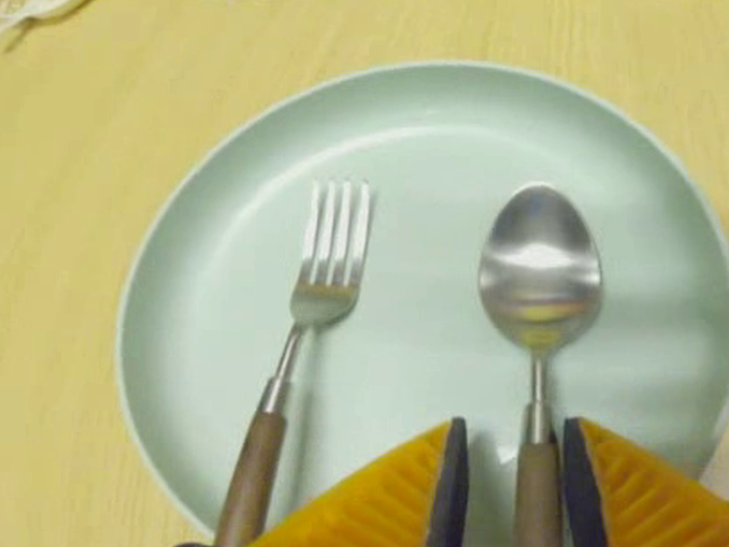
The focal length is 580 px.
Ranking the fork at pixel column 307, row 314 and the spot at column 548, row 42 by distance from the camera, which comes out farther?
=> the spot at column 548, row 42
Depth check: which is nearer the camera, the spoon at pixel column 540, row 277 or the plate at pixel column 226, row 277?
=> the spoon
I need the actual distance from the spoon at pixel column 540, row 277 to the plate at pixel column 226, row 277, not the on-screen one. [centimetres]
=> 12.1 cm
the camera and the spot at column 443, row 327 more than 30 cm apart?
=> no
